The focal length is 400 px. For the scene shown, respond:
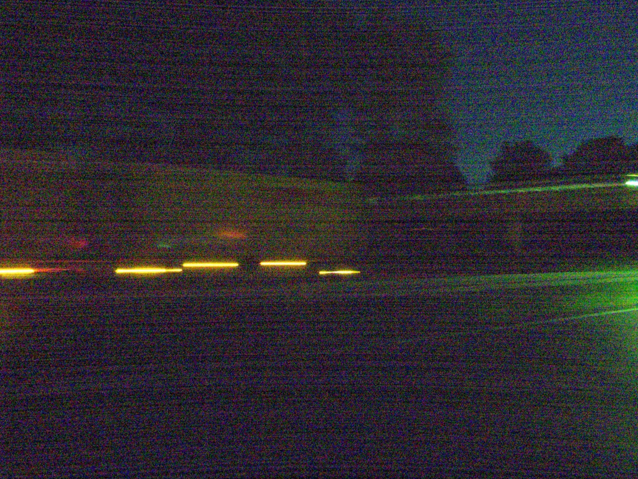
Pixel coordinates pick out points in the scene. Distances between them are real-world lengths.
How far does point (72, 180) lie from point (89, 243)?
1.76m

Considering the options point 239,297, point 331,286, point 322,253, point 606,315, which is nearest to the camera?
point 239,297

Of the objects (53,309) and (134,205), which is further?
(134,205)

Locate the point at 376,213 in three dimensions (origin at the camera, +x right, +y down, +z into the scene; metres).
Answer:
(2.37, -1.01, 16.29)

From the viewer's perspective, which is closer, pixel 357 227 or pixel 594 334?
pixel 594 334

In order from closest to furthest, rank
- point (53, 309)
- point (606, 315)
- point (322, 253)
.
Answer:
point (53, 309)
point (606, 315)
point (322, 253)

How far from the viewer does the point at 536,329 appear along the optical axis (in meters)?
6.63

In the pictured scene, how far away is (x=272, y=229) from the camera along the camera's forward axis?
14.3 metres

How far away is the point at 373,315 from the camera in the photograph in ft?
23.6

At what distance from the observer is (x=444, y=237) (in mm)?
48997

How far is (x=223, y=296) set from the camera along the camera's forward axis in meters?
5.82

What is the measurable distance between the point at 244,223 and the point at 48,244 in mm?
5484

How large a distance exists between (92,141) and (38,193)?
25.8 feet

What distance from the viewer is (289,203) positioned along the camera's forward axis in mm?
14558

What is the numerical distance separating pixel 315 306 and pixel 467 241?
6890 centimetres

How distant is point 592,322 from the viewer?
7.17 metres

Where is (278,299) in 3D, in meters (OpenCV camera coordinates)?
(-0.61, 0.88, 6.18)

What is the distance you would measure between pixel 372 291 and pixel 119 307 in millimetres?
3857

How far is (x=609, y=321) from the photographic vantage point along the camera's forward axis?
7.27 metres

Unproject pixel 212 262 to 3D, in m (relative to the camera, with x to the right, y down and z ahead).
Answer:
(-3.51, 0.72, 13.40)

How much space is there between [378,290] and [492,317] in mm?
2323

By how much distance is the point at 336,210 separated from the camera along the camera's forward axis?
15.5 metres

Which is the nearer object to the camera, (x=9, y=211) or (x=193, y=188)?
(x=9, y=211)
